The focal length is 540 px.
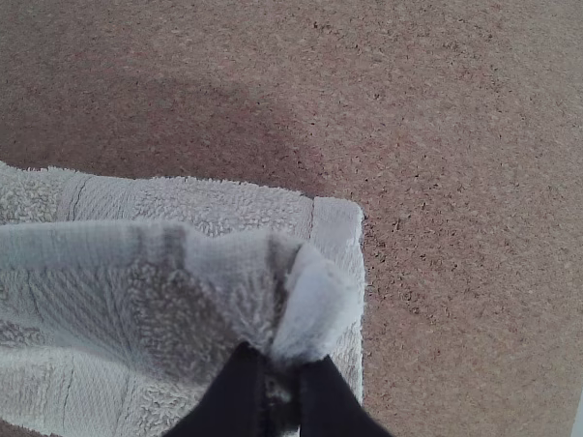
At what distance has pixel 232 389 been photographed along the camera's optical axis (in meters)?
0.071

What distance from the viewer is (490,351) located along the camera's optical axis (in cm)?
16.9

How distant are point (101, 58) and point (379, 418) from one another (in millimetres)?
165

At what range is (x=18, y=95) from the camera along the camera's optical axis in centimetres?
18.2

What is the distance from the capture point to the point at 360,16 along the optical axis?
186 millimetres

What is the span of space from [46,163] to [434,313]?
0.148 m

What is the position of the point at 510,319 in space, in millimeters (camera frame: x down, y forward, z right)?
(35, 171, 77)

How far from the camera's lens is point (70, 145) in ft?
0.586

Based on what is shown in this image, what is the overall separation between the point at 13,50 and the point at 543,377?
249 millimetres

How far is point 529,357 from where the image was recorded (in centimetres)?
16.9

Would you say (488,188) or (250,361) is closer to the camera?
(250,361)

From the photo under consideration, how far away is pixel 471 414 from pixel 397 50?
13.4cm

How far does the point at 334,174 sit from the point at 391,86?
3.9 cm

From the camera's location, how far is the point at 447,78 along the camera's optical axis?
0.183m

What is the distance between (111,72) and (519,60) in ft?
0.518

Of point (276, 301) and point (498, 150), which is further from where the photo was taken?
point (498, 150)

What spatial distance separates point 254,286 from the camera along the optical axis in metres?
0.093

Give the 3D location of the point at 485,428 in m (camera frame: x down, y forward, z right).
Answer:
(0.075, 0.165, 0.070)

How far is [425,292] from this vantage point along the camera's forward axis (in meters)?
0.172

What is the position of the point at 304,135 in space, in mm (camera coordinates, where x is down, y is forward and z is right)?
(-28, 179, 4)

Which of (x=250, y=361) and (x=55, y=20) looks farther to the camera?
(x=55, y=20)
